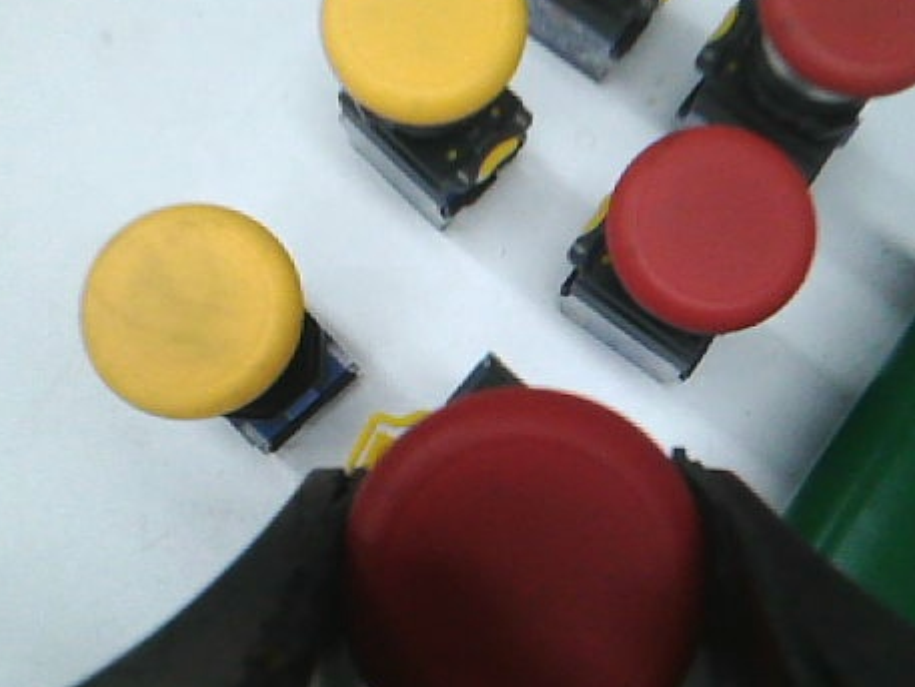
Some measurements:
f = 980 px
If an editor dragged the two together until they overlapped, respecting occlusion by depth, which of the yellow button near (189, 299) or the red button near (527, 553) would stay fully visible? the red button
Suppose the yellow button near (189, 299) is dragged straight away from the red button near (527, 553). Which way does it move in the camera's view, right or left? left
If the rule is 'grab the yellow button near (189, 299) unless it is farther from the camera than the red button near (527, 553)', should the yellow button near (189, 299) be grabbed? no
Calling sorted(objects, key=lambda o: o.y) on pixel coordinates with y pointing down, which is first, the red button near (527, 553) or the yellow button near (189, 299)? the yellow button
Which direction, left or right as seen by the camera, moves the yellow button near (189, 299) horizontally farther from the red button near (527, 553)? left
